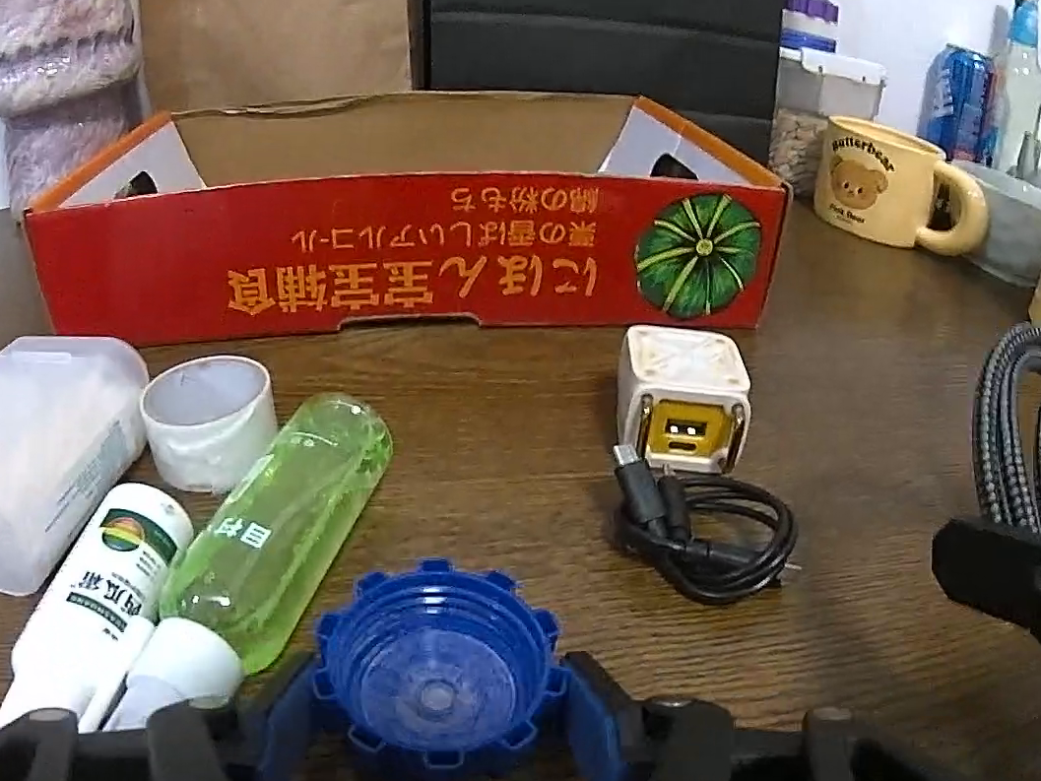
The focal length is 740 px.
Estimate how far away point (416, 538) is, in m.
0.212
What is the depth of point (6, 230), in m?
0.477
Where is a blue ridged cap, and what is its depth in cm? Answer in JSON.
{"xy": [438, 674], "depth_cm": 15.3}
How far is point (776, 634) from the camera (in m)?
0.181
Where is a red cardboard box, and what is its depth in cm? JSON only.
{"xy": [487, 207], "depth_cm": 27.3}
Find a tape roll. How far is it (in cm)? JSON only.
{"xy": [187, 433], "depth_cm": 21.4}
